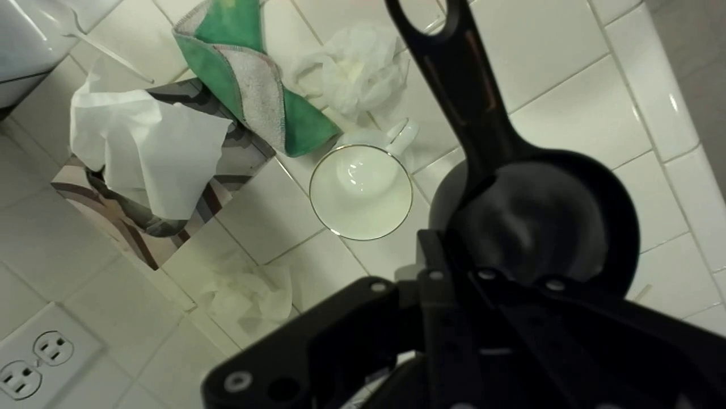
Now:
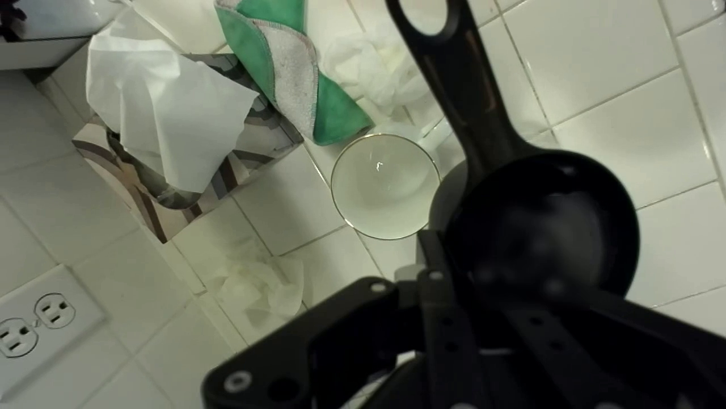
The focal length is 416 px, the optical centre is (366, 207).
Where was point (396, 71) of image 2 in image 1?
[357, 80]
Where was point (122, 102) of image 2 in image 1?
[106, 149]
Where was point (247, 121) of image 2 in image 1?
[223, 146]
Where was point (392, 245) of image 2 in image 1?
[373, 245]
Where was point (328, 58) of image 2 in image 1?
[290, 73]
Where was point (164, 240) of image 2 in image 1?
[156, 267]
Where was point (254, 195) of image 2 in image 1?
[233, 209]
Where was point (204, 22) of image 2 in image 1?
[164, 49]
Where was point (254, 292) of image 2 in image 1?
[245, 301]
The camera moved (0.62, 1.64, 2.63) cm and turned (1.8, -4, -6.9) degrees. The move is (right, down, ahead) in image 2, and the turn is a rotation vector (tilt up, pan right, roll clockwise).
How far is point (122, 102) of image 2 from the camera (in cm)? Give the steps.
Same point in image 1: (106, 149)
Lens distortion: small
Without the rotation = (106, 149) rotated by (-1.8, 4, 6.9) degrees = (153, 137)
Disparity in y = 137 − 102 = 35 px
Pixels from centre = 137 − 207 = -70 px
Depth = (focal length × move down − pixels from centre × move ahead) / disparity = (416 × 1.64 − (-70) × 2.63) / 35 = (682.24 − (-184.1)) / 35 = 866.34 / 35 = 24.8 cm
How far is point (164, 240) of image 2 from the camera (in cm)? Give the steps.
Same point in image 1: (156, 267)
Lens distortion: small
Without the rotation = (156, 267) rotated by (-1.8, 4, 6.9) degrees = (184, 255)
Disparity in x = 184 − 164 = 20 px
Pixels from centre = 184 − 366 = -182 px
Depth = (focal length × move right − pixels from centre × move ahead) / disparity = (416 × 0.62 − (-182) × 2.63) / 20 = (257.92 − (-478.66)) / 20 = 736.58 / 20 = 36.8 cm
